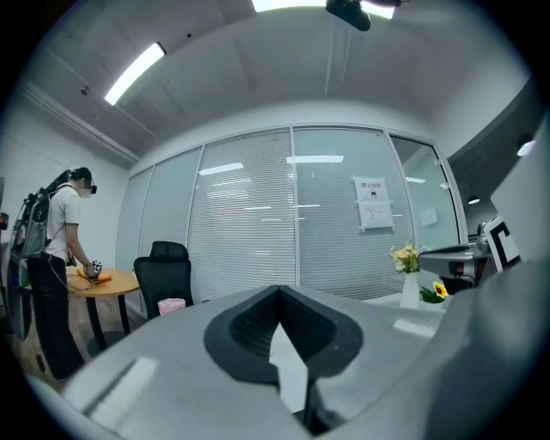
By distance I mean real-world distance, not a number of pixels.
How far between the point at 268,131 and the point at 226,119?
0.706 meters

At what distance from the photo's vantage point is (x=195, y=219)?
1.180 meters

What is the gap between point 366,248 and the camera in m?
0.900

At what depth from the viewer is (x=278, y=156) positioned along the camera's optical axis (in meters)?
1.160

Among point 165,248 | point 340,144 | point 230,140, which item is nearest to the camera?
point 165,248

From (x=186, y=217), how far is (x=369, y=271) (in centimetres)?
176.3

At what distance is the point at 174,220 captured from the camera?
1230 mm

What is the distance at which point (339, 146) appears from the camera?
108.5 centimetres

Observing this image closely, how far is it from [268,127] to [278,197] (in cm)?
84.0

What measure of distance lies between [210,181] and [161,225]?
82.4 centimetres

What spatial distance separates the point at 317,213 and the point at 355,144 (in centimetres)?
84.1

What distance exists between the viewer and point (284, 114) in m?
1.253

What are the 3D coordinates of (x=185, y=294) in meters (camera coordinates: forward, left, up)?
(0.896, 0.788, -0.623)

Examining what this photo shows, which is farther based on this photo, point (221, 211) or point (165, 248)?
point (221, 211)

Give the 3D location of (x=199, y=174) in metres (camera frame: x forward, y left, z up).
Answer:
(1.281, 0.860, 0.531)

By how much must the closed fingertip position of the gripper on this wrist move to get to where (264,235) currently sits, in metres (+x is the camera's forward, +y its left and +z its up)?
(0.930, 0.109, -0.058)

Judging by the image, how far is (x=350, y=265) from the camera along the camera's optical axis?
90.2 centimetres

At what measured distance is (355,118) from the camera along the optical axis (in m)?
1.110

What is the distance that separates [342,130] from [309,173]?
680 mm

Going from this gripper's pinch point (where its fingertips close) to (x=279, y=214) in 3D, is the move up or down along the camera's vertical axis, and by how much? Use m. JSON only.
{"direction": "up", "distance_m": 0.117}

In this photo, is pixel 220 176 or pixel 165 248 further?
pixel 220 176

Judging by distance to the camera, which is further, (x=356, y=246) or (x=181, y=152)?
(x=181, y=152)

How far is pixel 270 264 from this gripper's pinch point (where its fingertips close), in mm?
927

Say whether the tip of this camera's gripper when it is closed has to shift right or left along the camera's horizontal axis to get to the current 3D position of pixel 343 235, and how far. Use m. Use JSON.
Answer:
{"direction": "right", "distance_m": 0.514}

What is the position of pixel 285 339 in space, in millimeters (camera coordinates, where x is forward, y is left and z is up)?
(404, -35, -462)

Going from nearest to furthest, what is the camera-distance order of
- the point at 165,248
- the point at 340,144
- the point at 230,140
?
the point at 165,248 < the point at 340,144 < the point at 230,140

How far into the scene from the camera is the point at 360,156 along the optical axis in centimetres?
103.4
